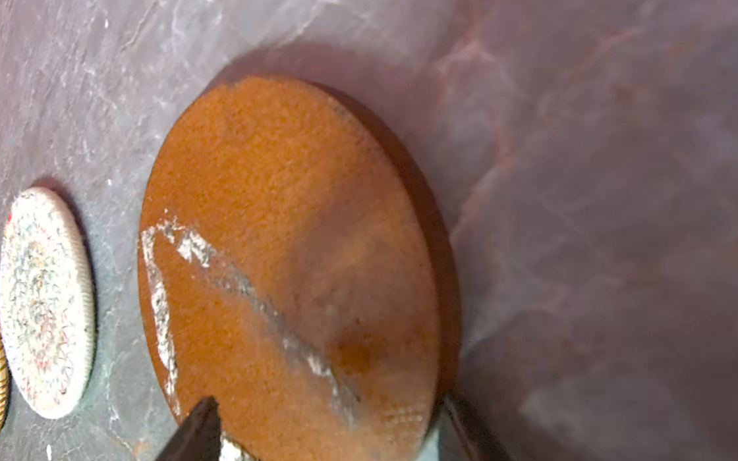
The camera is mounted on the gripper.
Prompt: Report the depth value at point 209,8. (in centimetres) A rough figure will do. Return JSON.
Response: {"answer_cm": 13}

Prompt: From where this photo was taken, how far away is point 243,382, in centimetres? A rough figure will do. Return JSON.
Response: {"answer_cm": 12}

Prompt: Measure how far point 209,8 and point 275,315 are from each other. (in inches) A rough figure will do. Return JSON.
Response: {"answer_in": 4}

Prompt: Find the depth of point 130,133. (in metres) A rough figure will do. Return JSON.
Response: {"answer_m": 0.16}

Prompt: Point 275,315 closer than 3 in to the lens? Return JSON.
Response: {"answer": false}

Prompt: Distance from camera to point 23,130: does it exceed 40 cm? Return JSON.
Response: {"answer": false}

